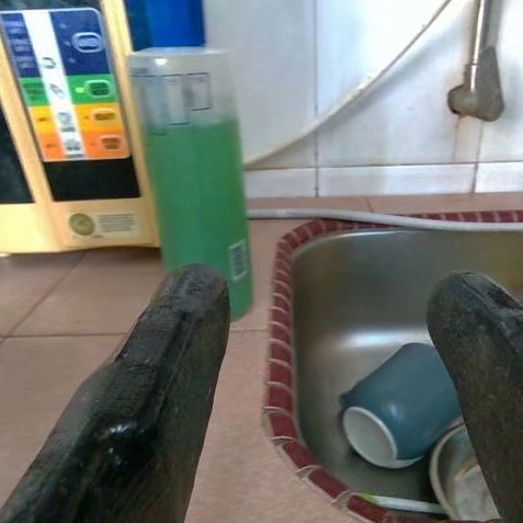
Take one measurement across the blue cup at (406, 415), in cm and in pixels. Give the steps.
True size: about 7.3 cm
Endpoints: (373, 372), (431, 446)
Size in pixels = sqrt((431 - 373)^2 + (446 - 372)^2) = 94 px
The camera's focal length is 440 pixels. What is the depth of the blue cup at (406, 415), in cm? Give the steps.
Depth = focal length * true size / size in pixels = 440 * 7.3 / 94 = 34.2 cm
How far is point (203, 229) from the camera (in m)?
0.27
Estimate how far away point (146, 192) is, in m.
0.33
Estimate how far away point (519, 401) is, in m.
0.07
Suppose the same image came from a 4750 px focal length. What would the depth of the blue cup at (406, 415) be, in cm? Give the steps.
Depth = focal length * true size / size in pixels = 4750 * 7.3 / 94 = 368.9 cm
